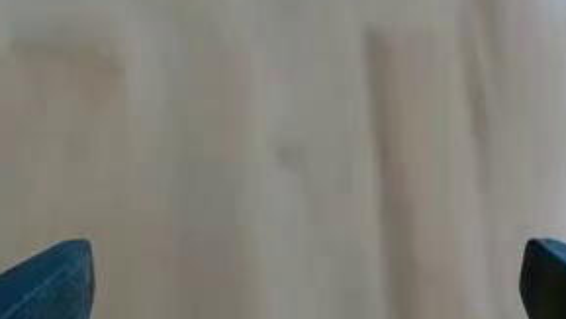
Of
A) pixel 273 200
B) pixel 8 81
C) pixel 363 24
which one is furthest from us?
pixel 363 24

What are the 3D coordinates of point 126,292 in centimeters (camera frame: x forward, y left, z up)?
(19.3, 4.8, -4.1)

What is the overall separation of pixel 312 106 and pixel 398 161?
0.125 ft

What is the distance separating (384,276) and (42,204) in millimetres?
117

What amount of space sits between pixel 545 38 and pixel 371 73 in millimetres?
85

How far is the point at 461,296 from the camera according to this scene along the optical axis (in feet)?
0.767

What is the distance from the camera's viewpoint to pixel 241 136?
0.215 meters

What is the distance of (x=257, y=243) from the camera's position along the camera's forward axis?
21.0 cm

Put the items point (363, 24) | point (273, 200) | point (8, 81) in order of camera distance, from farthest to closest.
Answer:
point (363, 24), point (273, 200), point (8, 81)

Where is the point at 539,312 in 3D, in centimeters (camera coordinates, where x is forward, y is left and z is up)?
(10.4, -4.1, -2.5)

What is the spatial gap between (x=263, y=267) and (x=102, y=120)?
7.0cm

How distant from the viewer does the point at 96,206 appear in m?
0.194

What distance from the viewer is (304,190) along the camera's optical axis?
219 millimetres

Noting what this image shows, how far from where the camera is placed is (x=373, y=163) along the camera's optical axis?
9.07 inches

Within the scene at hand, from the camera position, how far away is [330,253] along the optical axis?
8.61 inches

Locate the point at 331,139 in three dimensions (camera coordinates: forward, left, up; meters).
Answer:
(0.226, -0.017, 0.007)

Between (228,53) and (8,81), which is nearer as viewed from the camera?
(8,81)

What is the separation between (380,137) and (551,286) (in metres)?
0.136

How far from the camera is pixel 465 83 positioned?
250 millimetres

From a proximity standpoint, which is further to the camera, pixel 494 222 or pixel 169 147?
pixel 494 222

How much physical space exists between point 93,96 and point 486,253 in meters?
0.152

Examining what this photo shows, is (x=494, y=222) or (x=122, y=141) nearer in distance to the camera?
(x=122, y=141)

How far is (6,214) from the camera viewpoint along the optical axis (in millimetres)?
185
